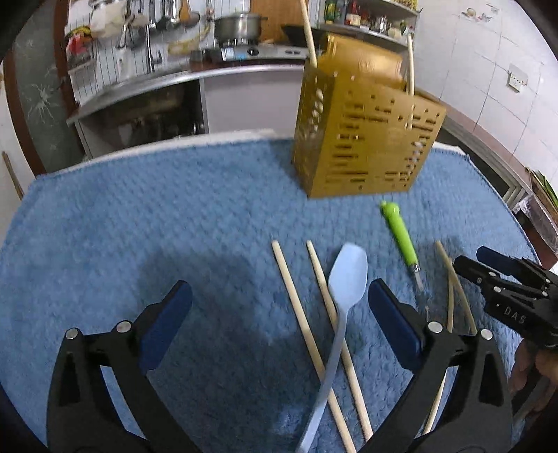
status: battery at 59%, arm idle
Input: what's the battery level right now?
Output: the battery is at 59%.
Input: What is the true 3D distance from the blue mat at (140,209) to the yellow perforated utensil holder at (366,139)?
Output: 24 cm
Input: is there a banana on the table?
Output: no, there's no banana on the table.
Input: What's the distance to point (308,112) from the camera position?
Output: 19 cm
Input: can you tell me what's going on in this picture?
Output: a spoon, some thin sticks and other utensils are laid out on a patterned cloth in front of a holder, with black gripper fingers reaching in and kitchen things behind.
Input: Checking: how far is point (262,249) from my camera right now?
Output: 18 cm
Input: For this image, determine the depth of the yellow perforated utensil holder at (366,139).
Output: 18 cm
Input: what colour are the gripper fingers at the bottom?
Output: black
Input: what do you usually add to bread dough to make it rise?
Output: yeast
